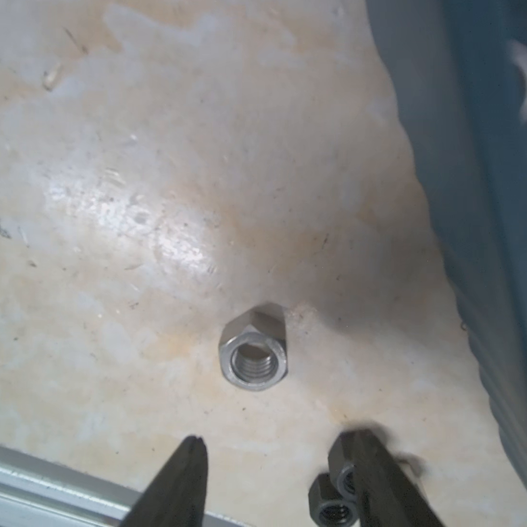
**Question:** How broad is the silver nut at [251, 347]? I need it in centimetres.
**Answer:** 2.4 cm

**Question:** From the camera, how far is the silver nut at [251, 347]? I need it in centimetres.
**Answer:** 12.2 cm

**Question:** i need the depth for the black nut at [341, 451]
I need it in centimetres.
**Answer:** 13.9 cm

